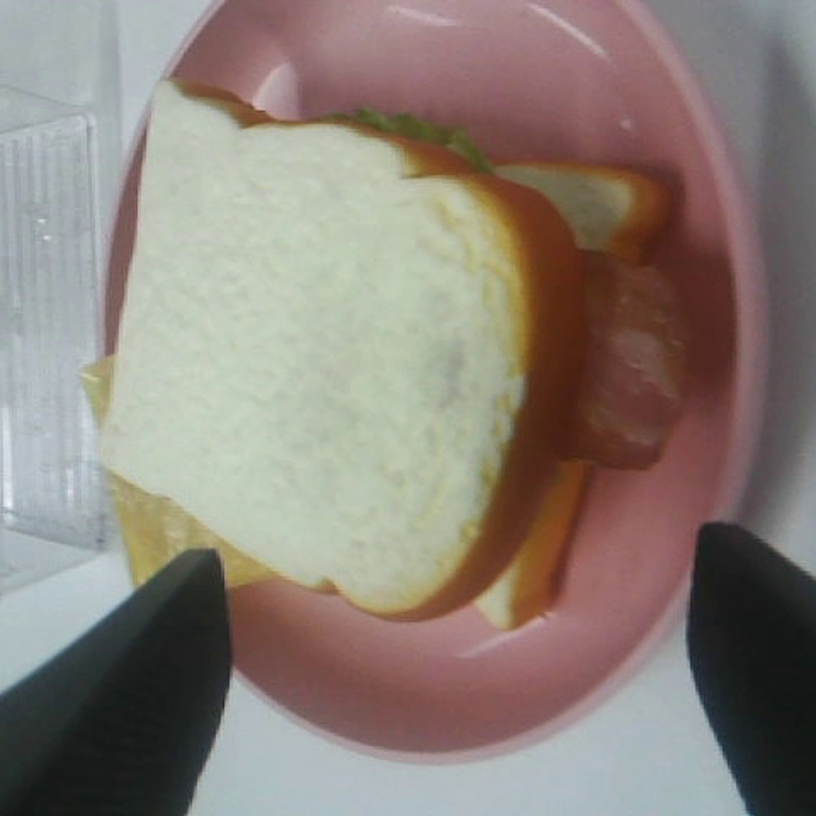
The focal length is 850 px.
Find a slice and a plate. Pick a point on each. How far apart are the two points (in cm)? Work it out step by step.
Slice: at (352, 335), depth ~ 17.3 cm
Plate: at (587, 80), depth ~ 19.3 cm
Difference across the image ~ 7.8 cm
Depth difference = 19.3 - 17.3 = 2.0 cm
Total distance = sqrt(difference across the image**2 + depth difference**2) = sqrt(7.8**2 + 2.0**2) = 8.1 cm
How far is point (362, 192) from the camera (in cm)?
16.9
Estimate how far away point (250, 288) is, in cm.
19.0
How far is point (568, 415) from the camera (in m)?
0.167
